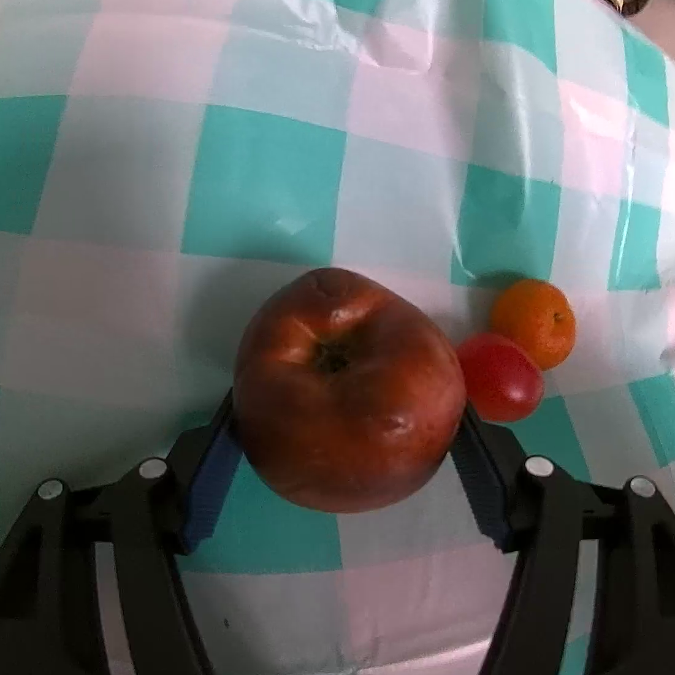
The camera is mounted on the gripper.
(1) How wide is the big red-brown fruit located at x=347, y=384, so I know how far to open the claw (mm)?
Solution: around 55mm
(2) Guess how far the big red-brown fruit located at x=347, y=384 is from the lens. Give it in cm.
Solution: around 7.7cm
